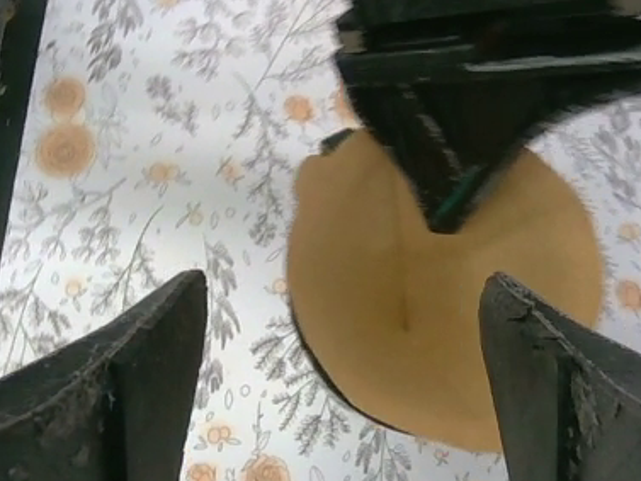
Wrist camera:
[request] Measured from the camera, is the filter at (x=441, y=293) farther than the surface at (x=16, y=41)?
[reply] No.
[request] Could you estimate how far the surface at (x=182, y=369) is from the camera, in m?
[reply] 0.131 m.
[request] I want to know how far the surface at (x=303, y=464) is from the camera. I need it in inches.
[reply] 16.3 in.
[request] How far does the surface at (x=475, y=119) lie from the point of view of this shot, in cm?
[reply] 20.4 cm.
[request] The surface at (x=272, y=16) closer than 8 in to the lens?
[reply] No.
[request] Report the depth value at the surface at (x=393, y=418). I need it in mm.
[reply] 201 mm.
